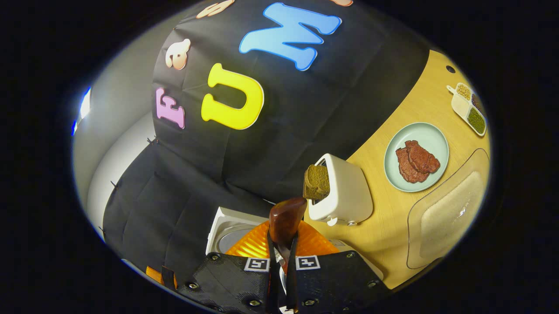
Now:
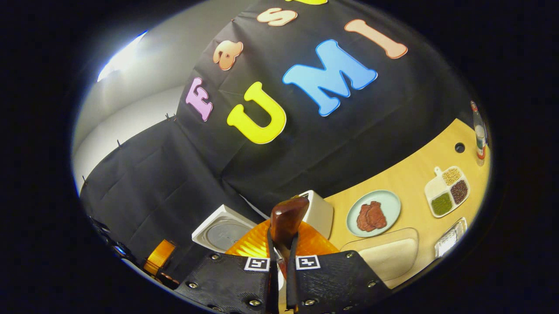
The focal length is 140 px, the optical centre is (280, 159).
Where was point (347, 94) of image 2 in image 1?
[320, 41]
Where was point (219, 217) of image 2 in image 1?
[222, 223]
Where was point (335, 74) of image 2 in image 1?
[295, 27]
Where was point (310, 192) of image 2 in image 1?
[326, 157]
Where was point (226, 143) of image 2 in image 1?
[212, 141]
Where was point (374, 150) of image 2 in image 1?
[377, 91]
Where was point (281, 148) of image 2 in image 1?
[272, 126]
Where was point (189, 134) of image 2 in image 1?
[173, 148]
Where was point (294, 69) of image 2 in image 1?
[248, 36]
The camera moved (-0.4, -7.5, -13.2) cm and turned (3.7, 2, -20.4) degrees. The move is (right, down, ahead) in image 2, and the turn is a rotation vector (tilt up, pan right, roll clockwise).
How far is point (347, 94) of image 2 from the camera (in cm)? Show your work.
Match in image 1: (320, 41)
Lens distortion: too large to triangulate
Depth by eye ≈ 45.9 cm
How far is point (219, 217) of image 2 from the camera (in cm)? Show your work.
Match in image 1: (222, 223)
Lens distortion: too large to triangulate
Depth by eye ≈ 37.8 cm
